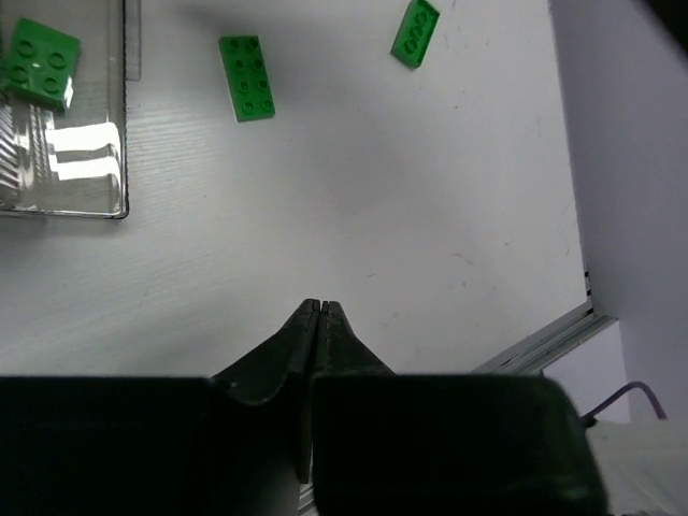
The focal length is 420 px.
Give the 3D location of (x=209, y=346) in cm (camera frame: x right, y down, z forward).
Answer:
(-10.4, 6.9, 34.6)

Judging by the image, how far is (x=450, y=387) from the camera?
0.111 feet

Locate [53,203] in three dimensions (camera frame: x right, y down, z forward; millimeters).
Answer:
(-195, -40, 288)

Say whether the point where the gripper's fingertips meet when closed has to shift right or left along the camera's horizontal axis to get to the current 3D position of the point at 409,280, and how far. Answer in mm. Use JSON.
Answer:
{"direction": "right", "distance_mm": 82}

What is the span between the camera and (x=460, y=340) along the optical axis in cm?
48.6

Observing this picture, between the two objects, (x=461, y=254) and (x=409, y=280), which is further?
(x=461, y=254)

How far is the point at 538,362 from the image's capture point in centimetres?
55.9

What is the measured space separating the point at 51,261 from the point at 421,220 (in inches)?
13.03

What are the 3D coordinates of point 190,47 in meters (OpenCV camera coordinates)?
(-0.112, -0.166, 0.324)

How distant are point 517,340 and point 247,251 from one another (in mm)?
371

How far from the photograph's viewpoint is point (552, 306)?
22.37 inches

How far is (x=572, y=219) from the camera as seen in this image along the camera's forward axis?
57.8cm

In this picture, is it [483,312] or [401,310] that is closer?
[401,310]

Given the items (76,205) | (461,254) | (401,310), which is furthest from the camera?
(461,254)

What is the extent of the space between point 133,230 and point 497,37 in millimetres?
447

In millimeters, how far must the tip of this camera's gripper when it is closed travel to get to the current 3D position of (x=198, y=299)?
218

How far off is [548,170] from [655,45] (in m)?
0.178

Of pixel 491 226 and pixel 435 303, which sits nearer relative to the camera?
pixel 435 303

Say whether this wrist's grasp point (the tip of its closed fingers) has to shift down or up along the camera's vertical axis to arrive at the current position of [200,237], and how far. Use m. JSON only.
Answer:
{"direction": "up", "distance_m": 0.037}

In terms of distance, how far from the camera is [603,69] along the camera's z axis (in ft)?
1.789

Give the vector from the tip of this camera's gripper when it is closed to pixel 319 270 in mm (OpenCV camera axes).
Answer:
(-10, -9, 242)

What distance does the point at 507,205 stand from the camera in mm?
510

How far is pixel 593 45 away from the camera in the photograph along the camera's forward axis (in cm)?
54.6

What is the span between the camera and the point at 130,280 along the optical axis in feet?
1.033

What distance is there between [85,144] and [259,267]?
157 mm

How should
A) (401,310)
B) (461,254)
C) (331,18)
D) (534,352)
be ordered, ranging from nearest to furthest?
(331,18) < (401,310) < (461,254) < (534,352)

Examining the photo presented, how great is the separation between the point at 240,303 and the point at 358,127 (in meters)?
0.198
